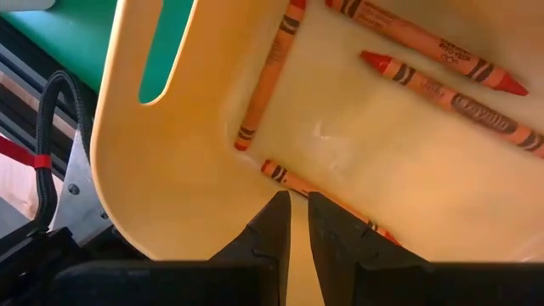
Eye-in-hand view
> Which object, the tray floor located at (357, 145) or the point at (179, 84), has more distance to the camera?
tray floor located at (357, 145)
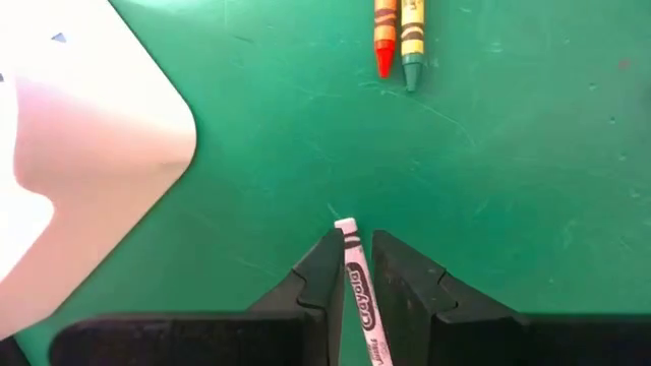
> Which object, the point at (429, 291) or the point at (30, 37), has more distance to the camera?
point at (30, 37)
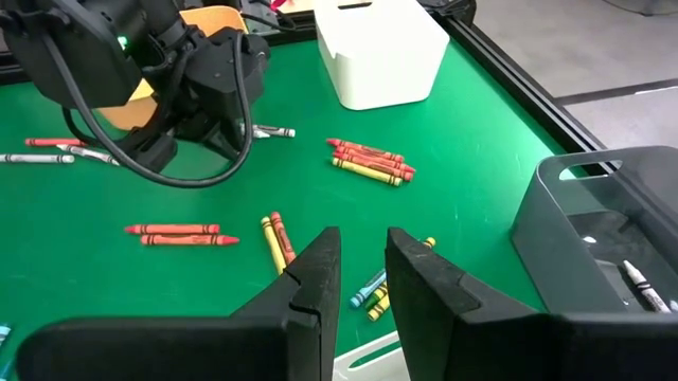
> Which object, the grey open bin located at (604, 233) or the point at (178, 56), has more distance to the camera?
grey open bin located at (604, 233)
